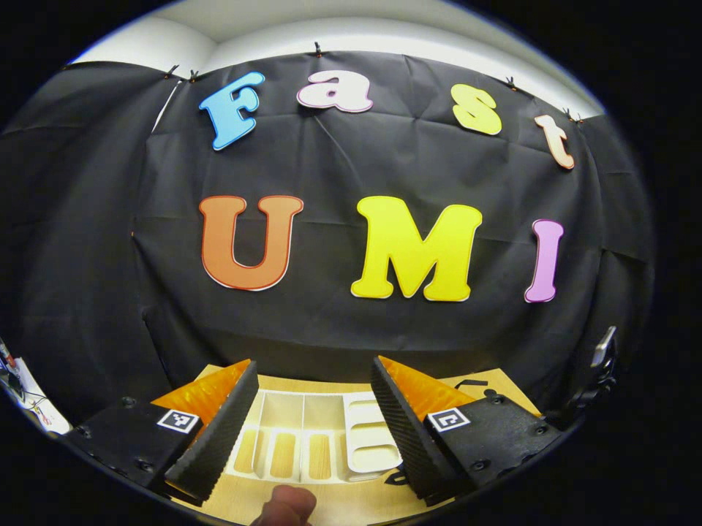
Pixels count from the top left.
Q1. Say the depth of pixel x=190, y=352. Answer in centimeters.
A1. 58.5 centimetres.

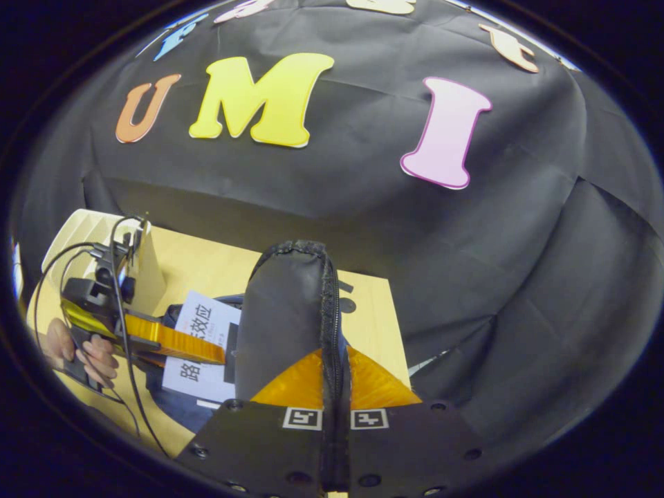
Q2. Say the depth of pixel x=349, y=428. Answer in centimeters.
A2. 5.3 centimetres.

